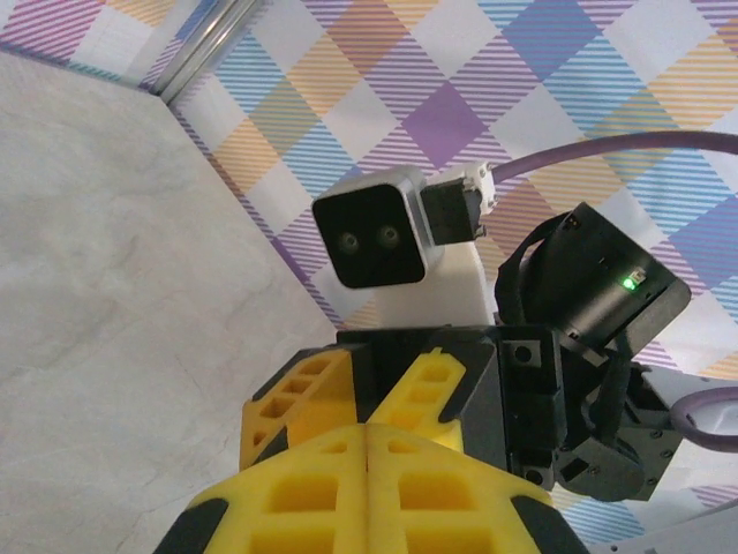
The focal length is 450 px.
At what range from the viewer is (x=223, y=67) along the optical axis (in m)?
0.721

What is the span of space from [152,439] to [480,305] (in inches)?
10.81

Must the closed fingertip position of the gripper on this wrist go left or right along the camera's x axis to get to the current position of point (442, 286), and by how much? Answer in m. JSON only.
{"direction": "right", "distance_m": 0.031}

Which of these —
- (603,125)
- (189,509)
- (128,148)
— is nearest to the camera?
(189,509)

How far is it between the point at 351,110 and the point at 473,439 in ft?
2.070

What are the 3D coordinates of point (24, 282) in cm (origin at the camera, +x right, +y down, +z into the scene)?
(-24.8, 0.3, 32.8)

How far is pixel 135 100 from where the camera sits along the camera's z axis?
62.8 centimetres

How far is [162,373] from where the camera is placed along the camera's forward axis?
37.5 cm

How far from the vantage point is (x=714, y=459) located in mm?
250

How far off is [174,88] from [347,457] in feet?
2.575

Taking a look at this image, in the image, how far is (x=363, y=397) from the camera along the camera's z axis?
0.173 meters

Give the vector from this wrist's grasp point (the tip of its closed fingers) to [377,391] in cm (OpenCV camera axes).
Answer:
(0.5, 1.0, 9.0)

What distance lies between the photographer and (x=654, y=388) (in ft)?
0.909

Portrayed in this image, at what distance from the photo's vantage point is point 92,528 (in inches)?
10.45

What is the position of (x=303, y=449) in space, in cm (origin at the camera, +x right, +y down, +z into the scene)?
(-1.0, 3.0, 7.8)

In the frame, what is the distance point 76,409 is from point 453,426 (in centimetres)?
29.0

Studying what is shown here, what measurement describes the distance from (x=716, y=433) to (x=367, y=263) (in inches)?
9.13

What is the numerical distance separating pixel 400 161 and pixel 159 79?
0.407 meters

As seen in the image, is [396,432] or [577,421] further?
[577,421]

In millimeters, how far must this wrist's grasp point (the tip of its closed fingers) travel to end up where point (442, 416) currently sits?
32

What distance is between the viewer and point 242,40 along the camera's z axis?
0.704 meters

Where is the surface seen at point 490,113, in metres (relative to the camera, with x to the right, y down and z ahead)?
(0.177, -0.228, 0.624)

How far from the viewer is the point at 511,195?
0.636 metres

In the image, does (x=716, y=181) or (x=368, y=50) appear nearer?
(x=716, y=181)

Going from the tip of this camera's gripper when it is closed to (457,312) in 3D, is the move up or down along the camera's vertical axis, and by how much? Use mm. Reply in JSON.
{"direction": "up", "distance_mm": 22}

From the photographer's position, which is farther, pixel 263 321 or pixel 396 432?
pixel 263 321

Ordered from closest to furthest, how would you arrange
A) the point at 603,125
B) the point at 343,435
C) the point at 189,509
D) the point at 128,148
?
the point at 189,509, the point at 343,435, the point at 128,148, the point at 603,125
